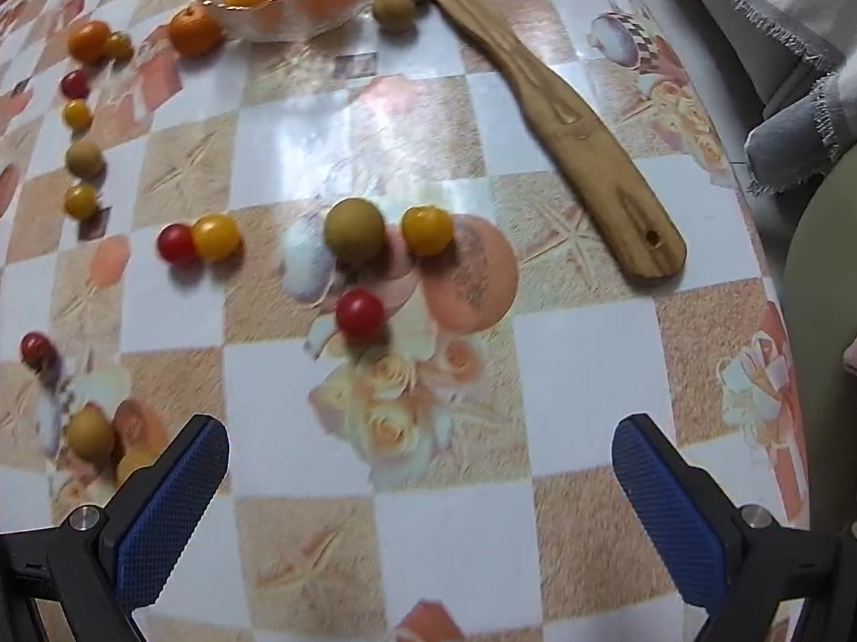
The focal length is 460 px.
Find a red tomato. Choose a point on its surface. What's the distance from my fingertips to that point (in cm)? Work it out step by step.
Where the fingertips would meet: at (422, 415), depth ≈ 12.9 cm
Red tomato: at (357, 309), depth ≈ 17.3 cm
Forward = object depth − fingertip depth = 17.3 − 12.9 = 4.4 cm
Right of the fingertips ≈ -2.4 cm
Down from the fingertips ≈ -2.9 cm
Total distance = √(forward² + right² + down²) = √(4.4² + (-2.4)² + (-2.9)²) = 5.8 cm
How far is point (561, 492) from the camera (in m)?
0.162
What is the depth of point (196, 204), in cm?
21.3
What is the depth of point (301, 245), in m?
0.200
